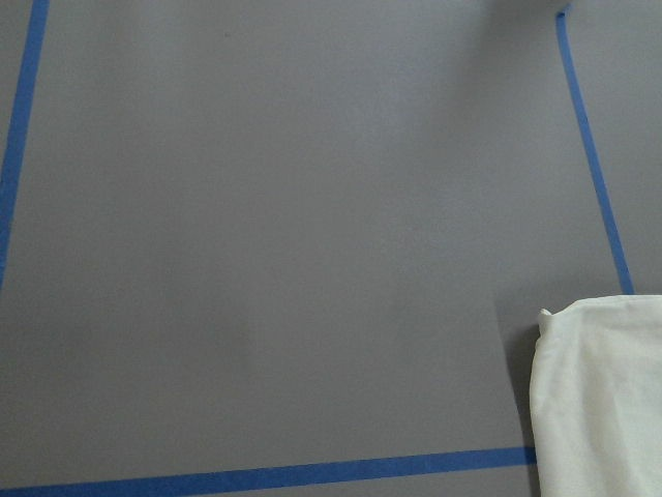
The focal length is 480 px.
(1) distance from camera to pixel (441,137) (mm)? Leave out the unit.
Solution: 346
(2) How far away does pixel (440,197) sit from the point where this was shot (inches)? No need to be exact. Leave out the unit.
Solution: 13
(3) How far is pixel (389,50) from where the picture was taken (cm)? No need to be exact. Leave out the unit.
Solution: 36
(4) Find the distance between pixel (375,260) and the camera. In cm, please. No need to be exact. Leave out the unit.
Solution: 30
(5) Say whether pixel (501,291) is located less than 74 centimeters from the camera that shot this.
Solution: yep
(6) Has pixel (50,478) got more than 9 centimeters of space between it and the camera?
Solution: yep
